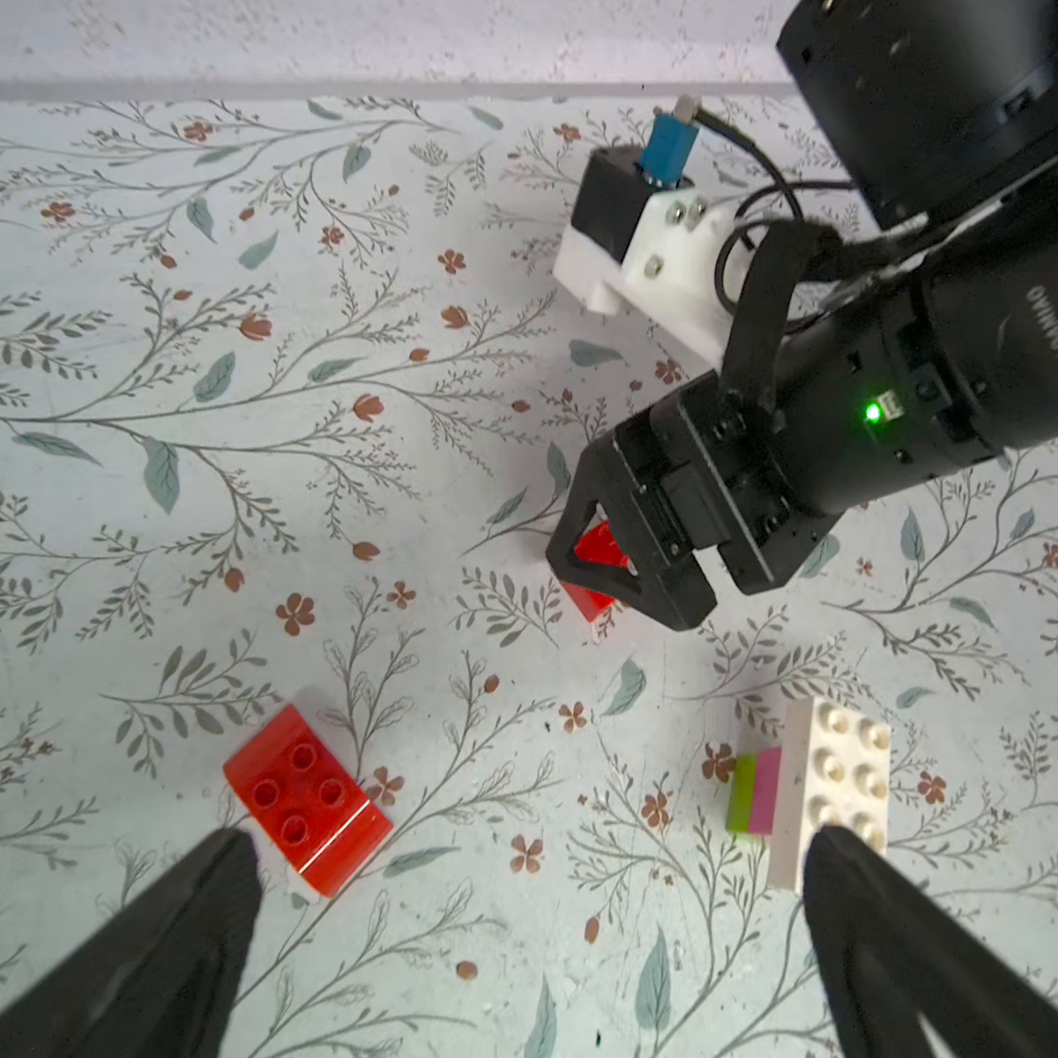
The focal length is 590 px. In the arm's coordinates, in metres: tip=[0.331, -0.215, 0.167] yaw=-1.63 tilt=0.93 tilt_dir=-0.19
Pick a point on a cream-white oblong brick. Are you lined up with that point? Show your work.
Cream-white oblong brick: at (836, 786)
Going straight down, the gripper lands at: (481, 844)
Error right in the picture ≈ 0.123 m
Error up in the picture ≈ 0.017 m
Picture right, in the arm's axes = (cos(yaw), sin(yaw)) = (cos(-1.63), sin(-1.63)) = (-0.059, -0.998)
Picture up, in the arm's axes = (-sin(yaw), cos(yaw)) = (0.998, -0.059)
Move = error right × picture right + error up × picture up = 0.123 × (-0.059, -0.998) + 0.017 × (0.998, -0.059) = (0.010, -0.124) m
Goal = tip + move = (0.331, -0.215) + (0.010, -0.124) = (0.341, -0.339) m
Distance to move = √(0.010² + (-0.124)²) = 0.124 m
Lined up (within 0.02 m)? 0.124 ≥ 0.02, so no
